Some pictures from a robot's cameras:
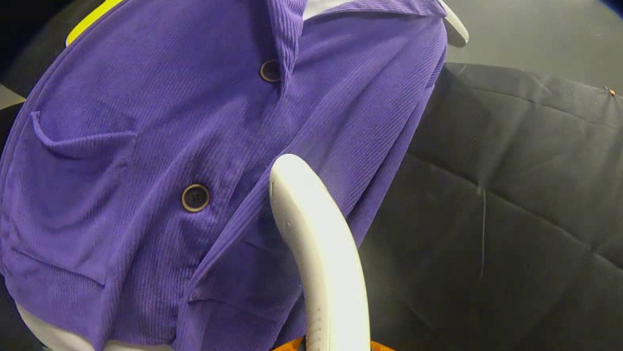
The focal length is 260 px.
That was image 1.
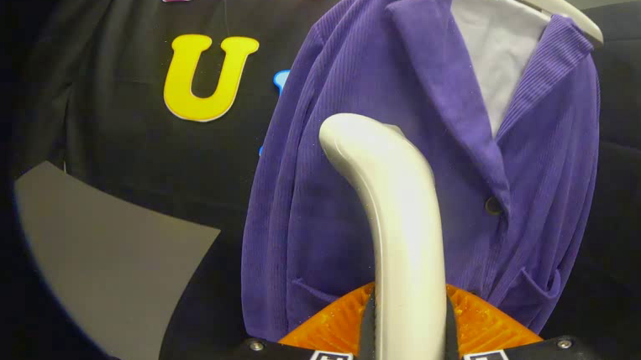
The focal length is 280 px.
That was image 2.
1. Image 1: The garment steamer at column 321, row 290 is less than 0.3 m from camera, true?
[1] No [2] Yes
[2]
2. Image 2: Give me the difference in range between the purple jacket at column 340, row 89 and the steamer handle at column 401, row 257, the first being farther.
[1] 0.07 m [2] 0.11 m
[2]
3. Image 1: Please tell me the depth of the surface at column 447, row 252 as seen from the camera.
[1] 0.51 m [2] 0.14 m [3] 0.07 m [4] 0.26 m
[1]
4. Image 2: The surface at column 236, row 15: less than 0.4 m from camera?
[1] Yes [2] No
[2]
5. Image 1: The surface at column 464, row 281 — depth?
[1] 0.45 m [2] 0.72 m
[1]
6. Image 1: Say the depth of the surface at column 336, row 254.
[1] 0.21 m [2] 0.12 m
[2]
